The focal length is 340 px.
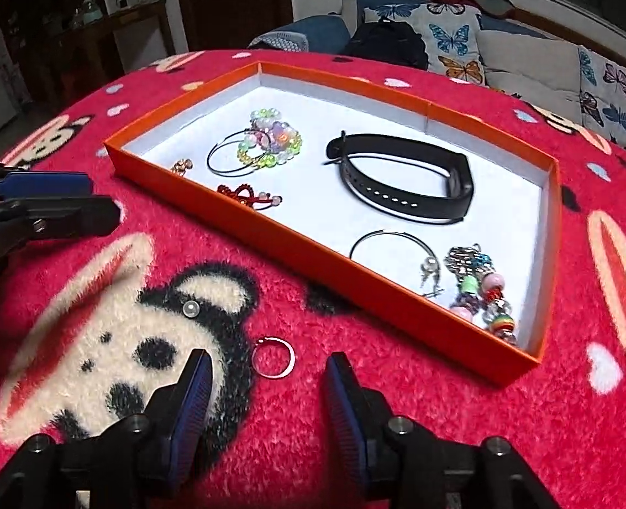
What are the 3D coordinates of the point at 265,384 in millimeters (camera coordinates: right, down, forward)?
(-18, 52, 129)

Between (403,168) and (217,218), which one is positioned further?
(403,168)

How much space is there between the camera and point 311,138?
0.840 ft

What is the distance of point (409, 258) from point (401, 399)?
76 millimetres

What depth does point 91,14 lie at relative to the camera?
5.639ft

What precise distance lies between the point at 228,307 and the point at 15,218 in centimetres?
10.2

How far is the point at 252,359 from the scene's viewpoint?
0.445 feet

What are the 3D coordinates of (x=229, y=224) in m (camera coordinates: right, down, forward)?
(-0.044, -0.016, 0.175)

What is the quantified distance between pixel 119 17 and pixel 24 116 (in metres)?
2.53

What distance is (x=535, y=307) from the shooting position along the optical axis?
141 mm

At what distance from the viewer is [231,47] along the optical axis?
2026mm

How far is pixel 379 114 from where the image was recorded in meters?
0.28

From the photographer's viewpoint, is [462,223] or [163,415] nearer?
[163,415]

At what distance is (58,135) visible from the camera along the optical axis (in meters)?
0.32

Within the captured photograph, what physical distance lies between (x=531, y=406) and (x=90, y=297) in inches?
9.06

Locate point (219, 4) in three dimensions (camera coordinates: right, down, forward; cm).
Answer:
(-56.9, -172.7, 180.4)

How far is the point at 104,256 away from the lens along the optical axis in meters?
0.17

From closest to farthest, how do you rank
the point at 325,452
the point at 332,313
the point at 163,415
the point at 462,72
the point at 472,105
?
1. the point at 163,415
2. the point at 325,452
3. the point at 332,313
4. the point at 472,105
5. the point at 462,72

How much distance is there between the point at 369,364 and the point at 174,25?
272.4cm

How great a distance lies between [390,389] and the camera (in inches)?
5.13

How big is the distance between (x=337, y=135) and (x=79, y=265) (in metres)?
0.21

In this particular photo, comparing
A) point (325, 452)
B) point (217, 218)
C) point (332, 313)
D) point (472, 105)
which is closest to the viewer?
point (325, 452)

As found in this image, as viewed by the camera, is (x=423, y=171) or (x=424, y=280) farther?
(x=423, y=171)
